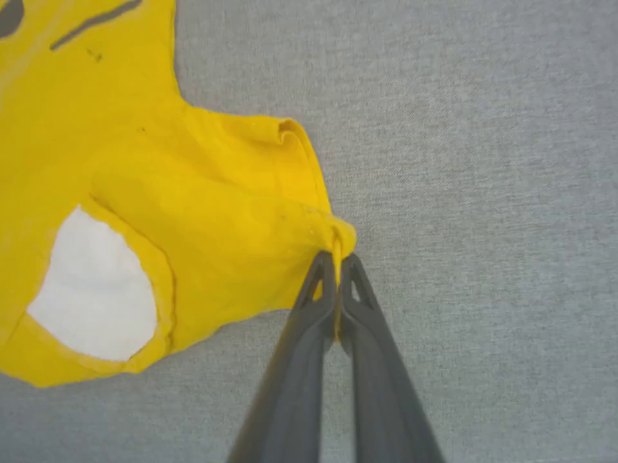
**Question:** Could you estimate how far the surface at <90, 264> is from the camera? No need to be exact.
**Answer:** Its depth is about 16 cm.

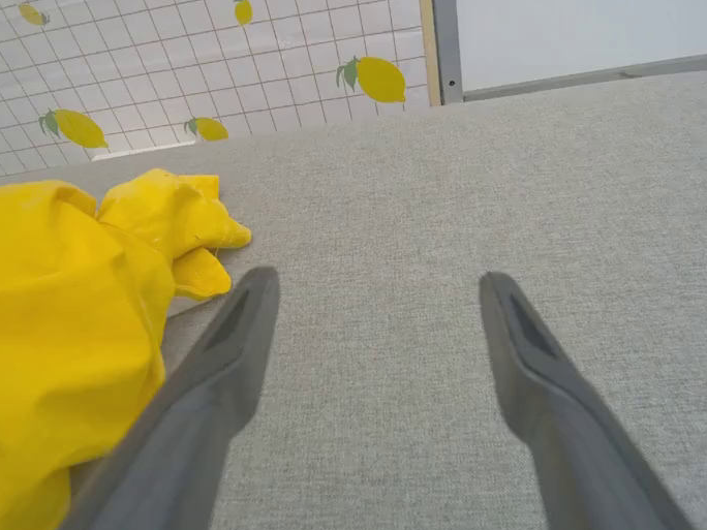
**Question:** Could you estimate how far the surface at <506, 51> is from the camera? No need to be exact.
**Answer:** Its depth is about 103 cm.

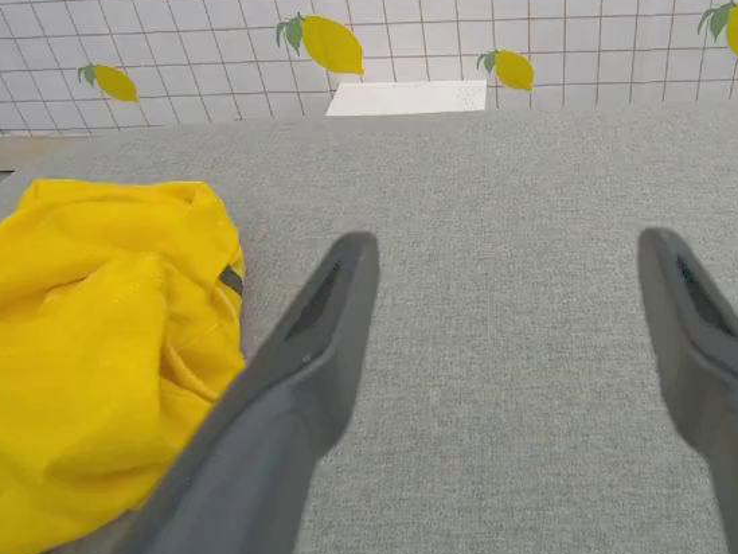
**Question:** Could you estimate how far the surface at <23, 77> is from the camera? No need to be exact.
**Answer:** Its depth is about 106 cm.

